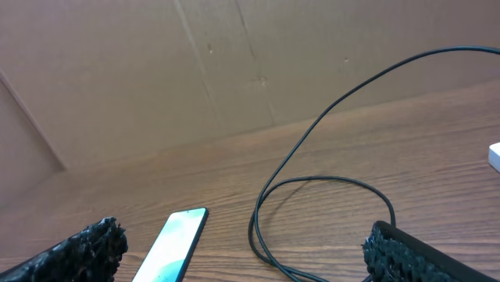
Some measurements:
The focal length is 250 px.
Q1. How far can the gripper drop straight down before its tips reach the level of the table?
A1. The fingertips are 187 millimeters off the table.

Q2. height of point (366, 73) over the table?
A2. Point (366, 73) is 72 millimeters above the table.

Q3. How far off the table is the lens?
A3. The lens's height over the table is 256 millimeters.

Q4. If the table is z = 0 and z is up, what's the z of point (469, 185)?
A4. Measured up from the table, point (469, 185) is at 0 millimeters.

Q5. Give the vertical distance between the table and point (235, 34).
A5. Relative to the table, the height of point (235, 34) is 236 millimeters.

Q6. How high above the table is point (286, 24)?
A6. Measured up from the table, point (286, 24) is at 219 millimeters.

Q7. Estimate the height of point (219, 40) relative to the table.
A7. Point (219, 40) is 235 millimeters above the table.

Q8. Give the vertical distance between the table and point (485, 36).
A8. Point (485, 36) is 83 millimeters above the table.

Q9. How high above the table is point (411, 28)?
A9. Point (411, 28) is 137 millimeters above the table.

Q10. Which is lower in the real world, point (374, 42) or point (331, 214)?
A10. The one that's lower is point (331, 214).

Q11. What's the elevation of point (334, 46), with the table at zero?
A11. Point (334, 46) is 146 millimeters above the table.

